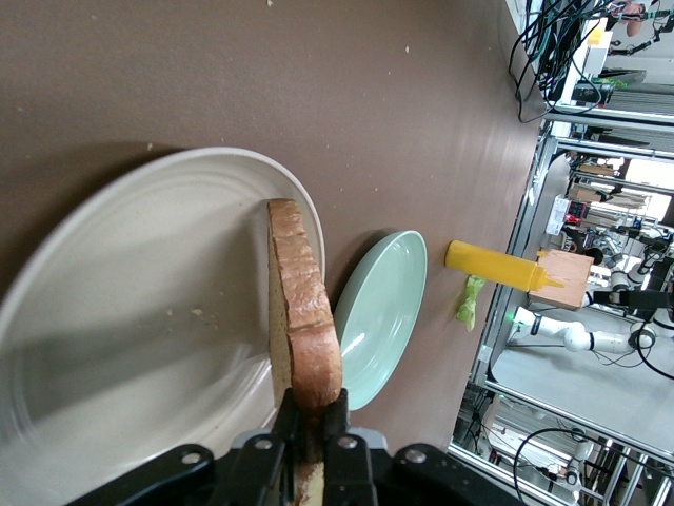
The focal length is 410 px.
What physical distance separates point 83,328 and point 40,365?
20mm

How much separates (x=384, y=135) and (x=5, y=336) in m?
0.317

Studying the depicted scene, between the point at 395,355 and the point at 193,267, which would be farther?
the point at 395,355

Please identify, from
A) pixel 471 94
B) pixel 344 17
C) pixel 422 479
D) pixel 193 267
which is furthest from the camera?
pixel 471 94

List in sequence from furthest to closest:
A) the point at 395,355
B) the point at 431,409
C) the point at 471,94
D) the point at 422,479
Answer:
the point at 431,409 > the point at 471,94 > the point at 395,355 > the point at 422,479

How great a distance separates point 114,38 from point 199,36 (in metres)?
0.042

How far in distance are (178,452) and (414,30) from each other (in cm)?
38.5

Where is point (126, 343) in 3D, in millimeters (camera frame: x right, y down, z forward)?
(-103, 41, 196)

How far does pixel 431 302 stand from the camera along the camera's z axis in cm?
70.0

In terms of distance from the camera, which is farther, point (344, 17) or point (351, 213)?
point (351, 213)

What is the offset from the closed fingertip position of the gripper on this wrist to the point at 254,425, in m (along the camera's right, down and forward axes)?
(-0.052, 0.059, 0.130)

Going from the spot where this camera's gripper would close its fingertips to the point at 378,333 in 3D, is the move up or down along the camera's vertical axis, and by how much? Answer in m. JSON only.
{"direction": "down", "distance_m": 0.031}

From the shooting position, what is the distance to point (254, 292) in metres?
0.268

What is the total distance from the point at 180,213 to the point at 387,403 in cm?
52.5

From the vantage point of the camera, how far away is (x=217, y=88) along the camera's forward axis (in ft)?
0.677

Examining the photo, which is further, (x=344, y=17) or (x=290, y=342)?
(x=344, y=17)

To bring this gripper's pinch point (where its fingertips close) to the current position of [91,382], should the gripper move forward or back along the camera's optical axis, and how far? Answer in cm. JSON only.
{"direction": "forward", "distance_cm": 2.0}

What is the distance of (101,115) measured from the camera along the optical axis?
163 millimetres

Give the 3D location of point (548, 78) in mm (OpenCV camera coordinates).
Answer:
(527, -453, 1027)

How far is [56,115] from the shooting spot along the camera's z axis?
0.491 ft

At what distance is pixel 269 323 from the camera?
27.5 cm

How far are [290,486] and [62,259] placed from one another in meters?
0.123

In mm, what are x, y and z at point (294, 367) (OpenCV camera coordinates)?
(-16, 38, 141)

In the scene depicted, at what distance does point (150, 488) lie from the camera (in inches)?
3.81

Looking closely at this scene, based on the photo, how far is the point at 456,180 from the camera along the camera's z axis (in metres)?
0.621

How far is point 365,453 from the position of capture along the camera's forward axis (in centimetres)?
11.3

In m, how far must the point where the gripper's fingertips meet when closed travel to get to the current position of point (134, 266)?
0.106
